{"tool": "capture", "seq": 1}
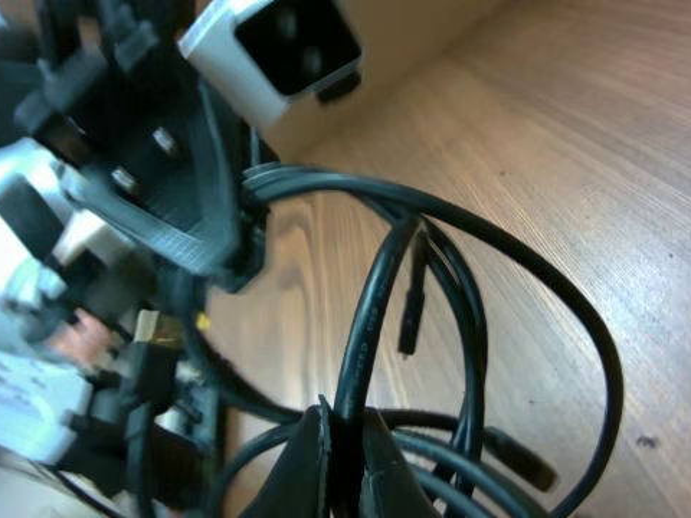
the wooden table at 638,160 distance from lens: 0.41 meters
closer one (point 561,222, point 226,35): point 226,35
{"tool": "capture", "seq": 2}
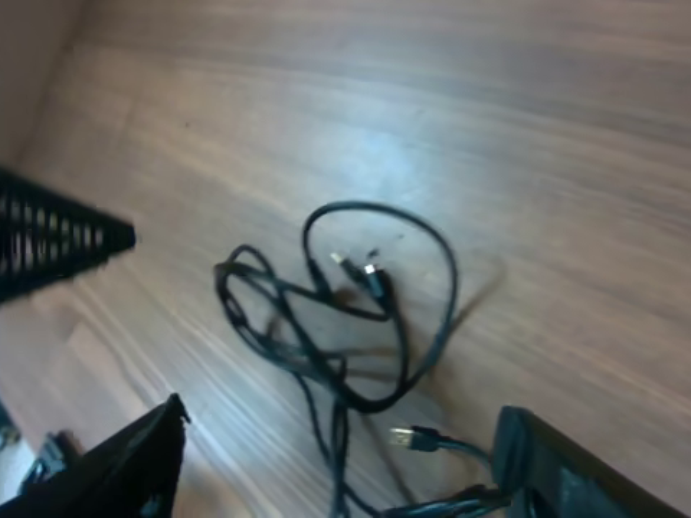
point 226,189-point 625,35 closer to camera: point 625,35
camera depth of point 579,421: 0.29 meters
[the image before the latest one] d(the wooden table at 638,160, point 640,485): 0.27 meters
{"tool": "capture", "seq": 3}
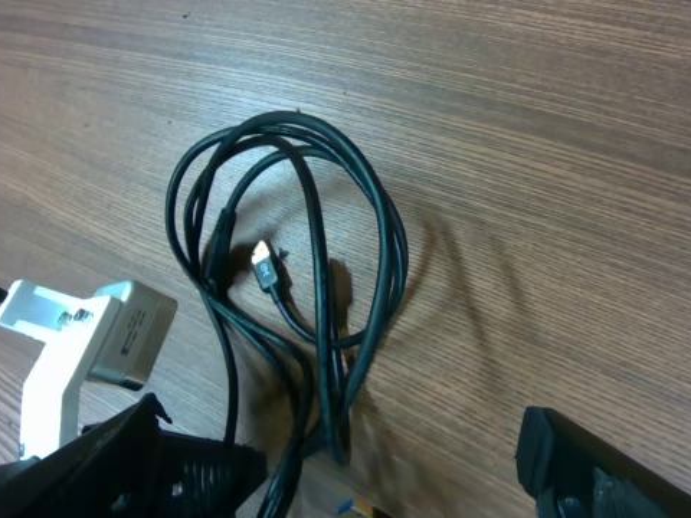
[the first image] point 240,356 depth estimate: 0.59 meters
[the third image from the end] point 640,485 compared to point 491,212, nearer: point 640,485
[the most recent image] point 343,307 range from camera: 0.27 meters
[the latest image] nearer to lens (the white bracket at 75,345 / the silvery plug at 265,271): the white bracket
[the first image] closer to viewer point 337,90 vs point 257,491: point 337,90
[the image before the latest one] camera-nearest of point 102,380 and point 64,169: point 102,380
